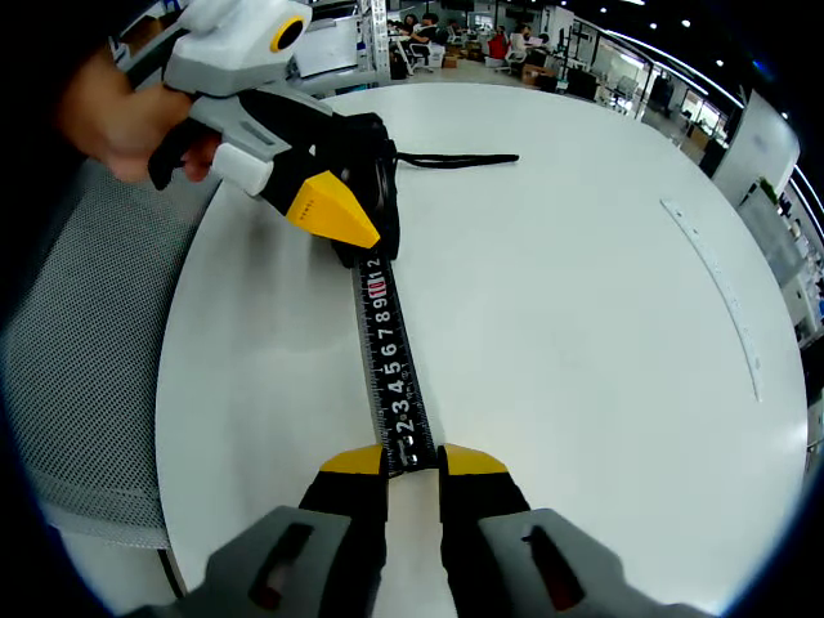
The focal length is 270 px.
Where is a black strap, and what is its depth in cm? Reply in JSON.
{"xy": [442, 161], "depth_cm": 23.4}
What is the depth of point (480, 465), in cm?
8.4
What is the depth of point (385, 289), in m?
0.152
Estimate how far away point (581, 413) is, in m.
0.126
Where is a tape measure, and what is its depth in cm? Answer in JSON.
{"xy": [399, 412], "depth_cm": 11.9}
